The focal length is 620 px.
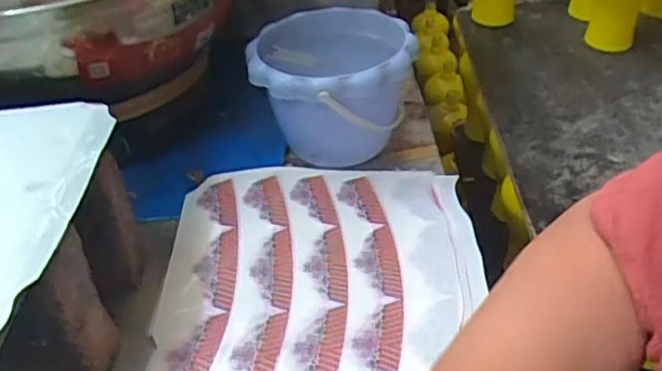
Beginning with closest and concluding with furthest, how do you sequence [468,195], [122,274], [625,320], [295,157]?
[625,320] < [122,274] < [295,157] < [468,195]

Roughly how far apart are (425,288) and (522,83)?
522 mm

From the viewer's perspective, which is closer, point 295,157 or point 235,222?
point 235,222

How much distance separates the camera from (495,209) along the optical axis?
41.05 inches

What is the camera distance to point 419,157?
629mm

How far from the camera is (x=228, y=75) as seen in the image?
675mm

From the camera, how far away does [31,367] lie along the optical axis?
1.444ft

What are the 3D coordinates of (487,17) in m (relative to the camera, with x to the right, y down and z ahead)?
(0.356, -0.381, 1.396)

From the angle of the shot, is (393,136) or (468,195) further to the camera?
(468,195)

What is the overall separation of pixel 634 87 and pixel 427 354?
62.2 cm

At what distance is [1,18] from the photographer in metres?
0.47

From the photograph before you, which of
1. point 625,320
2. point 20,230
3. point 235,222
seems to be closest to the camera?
point 625,320

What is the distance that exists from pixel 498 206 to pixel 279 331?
2.130 ft

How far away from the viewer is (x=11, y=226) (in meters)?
0.38

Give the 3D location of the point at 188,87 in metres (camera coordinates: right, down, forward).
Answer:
(-0.140, -0.097, 0.613)

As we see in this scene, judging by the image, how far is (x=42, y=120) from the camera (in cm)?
46.5

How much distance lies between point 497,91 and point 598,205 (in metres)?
0.57

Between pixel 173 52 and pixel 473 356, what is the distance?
1.258ft

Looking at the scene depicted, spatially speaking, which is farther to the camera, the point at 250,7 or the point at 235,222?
the point at 250,7

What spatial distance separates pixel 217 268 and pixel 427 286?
0.17 meters

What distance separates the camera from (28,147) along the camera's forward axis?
437 mm

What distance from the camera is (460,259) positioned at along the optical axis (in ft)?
1.66

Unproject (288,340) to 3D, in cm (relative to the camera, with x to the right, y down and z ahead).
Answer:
(-3.1, 11.3, 45.5)
